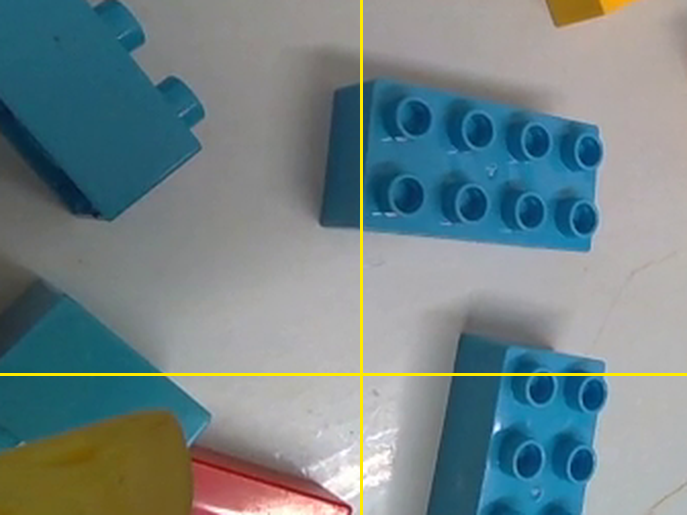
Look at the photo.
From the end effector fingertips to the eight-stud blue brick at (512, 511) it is 0.095 m.
